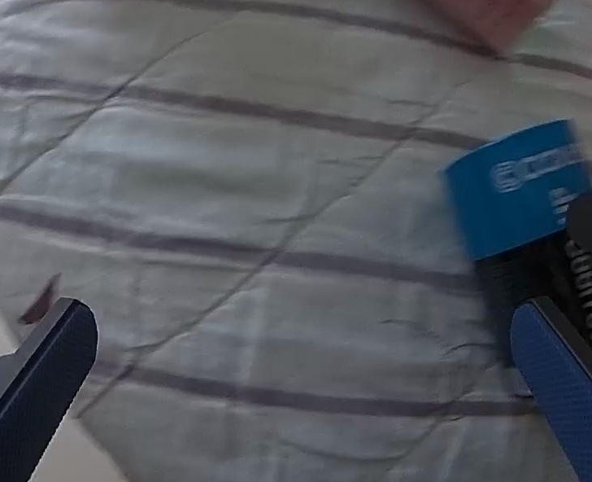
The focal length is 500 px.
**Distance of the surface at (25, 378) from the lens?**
8.5 centimetres

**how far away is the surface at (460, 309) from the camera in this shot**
22.7 centimetres

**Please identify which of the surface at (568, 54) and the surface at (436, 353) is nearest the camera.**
the surface at (436, 353)

